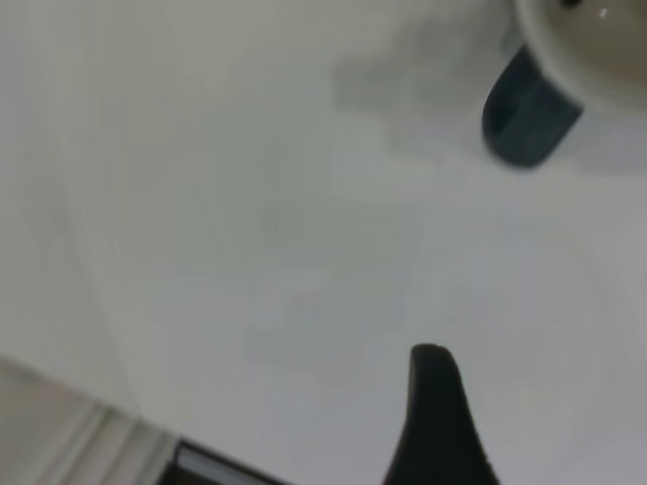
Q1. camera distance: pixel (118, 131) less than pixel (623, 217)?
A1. No

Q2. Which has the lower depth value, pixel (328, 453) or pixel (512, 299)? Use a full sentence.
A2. Measured from the camera, the closer of pixel (328, 453) and pixel (512, 299) is pixel (512, 299).

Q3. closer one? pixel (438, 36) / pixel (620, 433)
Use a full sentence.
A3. Comparing pixel (438, 36) with pixel (620, 433), the nearer to the camera is pixel (438, 36).

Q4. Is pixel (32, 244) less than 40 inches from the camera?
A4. Yes

